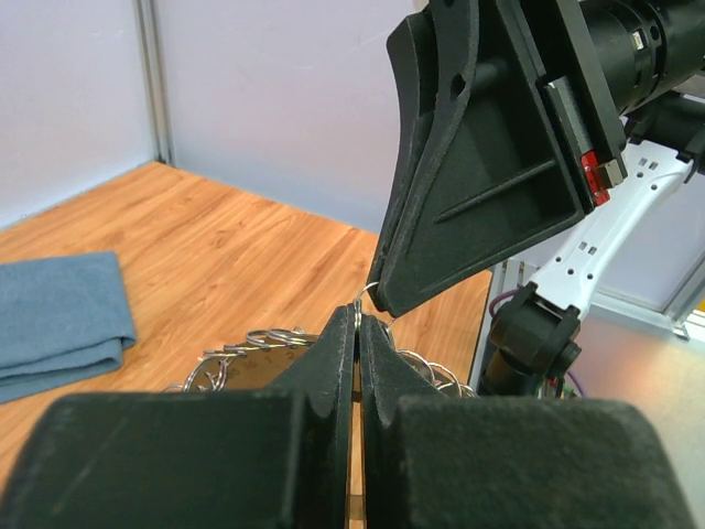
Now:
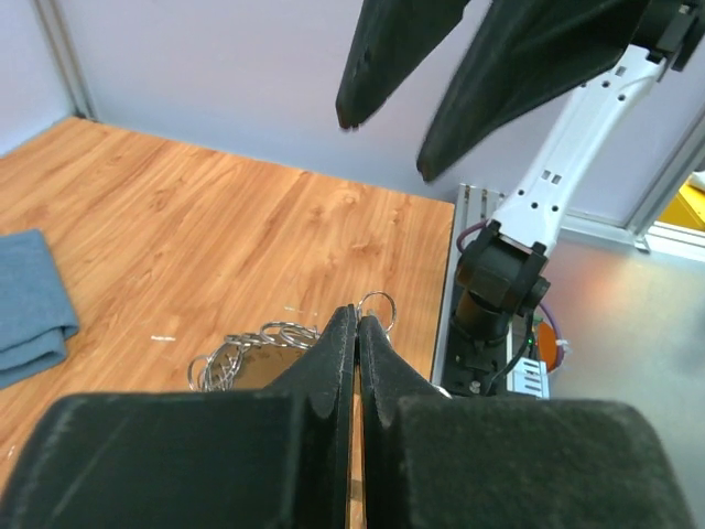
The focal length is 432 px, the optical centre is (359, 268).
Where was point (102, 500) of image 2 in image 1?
on the gripper
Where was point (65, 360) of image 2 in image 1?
[119, 369]
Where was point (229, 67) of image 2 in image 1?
[297, 131]
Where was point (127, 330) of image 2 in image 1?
[177, 349]
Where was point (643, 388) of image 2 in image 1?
[679, 475]
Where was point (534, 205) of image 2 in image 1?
[570, 271]
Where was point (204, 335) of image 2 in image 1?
hidden
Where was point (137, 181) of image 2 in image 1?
[202, 220]
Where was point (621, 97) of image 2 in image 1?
[654, 187]
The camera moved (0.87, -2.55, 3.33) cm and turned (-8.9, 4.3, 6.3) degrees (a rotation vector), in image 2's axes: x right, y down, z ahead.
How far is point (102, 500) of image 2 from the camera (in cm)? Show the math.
Match in image 1: it moves with the camera, so can't triangulate
Depth ≈ 3.0 cm
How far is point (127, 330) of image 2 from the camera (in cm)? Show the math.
Match in image 1: (177, 349)
Lens distortion: small
Corrected for the turn = (177, 349) rotated by (8.9, -4.3, -6.3) degrees = (148, 304)
Parallax in y = 304 − 330 = -26 px
Pixels from centre = 304 − 268 = 36 px
Depth = (focal length × move down − pixels from centre × move ahead) / parallax = (432 × (-2.55) − 36 × 3.33) / (-26) = (-1101.6 − 119.88) / (-26) = -1221.48 / (-26) = 47.0 cm
